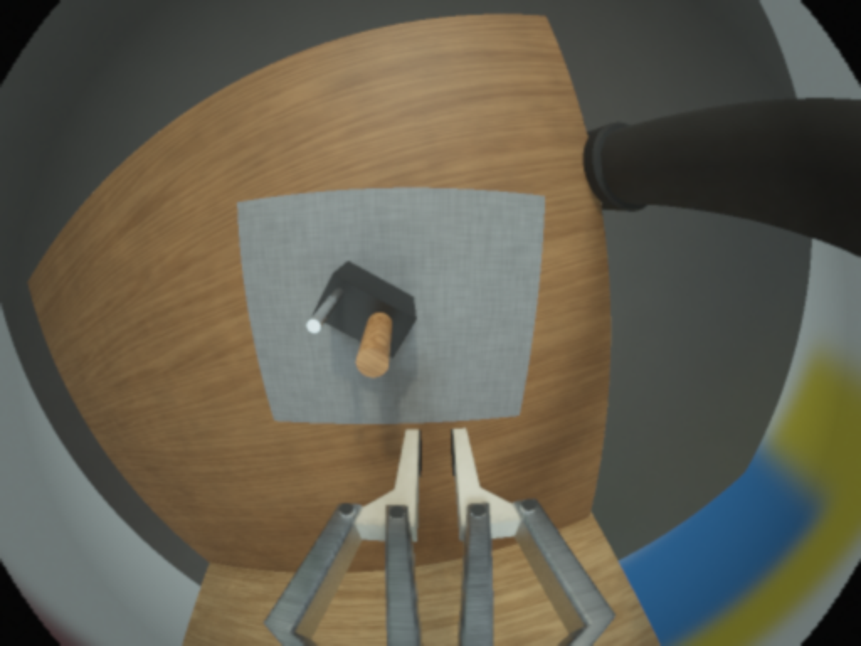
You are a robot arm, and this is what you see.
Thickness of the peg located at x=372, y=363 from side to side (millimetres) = 17 mm
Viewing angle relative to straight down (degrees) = 21 degrees
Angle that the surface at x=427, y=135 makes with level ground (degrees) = 0 degrees
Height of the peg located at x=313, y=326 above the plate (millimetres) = 63 mm
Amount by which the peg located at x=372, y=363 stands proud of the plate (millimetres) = 58 mm
